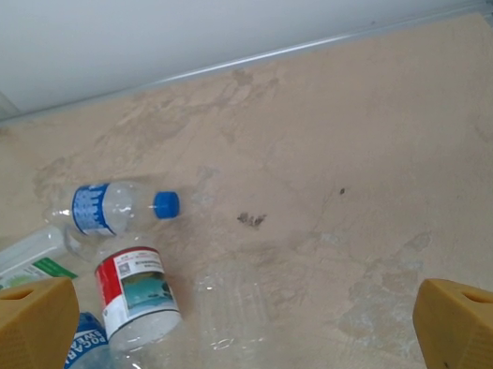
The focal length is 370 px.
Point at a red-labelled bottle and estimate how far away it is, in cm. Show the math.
Position in the image: (137, 291)
Edge pixels: (105, 323), (177, 305)
Apparent span = sqrt((177 - 105)^2 + (323 - 305)^2) = 74 px
Physical span ≈ 6.0 cm
Distance = focal length * physical span / apparent span = 370 * 6.0 / 74 = 30.0 cm
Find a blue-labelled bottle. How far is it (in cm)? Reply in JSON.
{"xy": [109, 207], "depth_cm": 40.1}
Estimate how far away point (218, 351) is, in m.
0.32
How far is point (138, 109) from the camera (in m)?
0.58
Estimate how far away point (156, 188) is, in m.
0.46
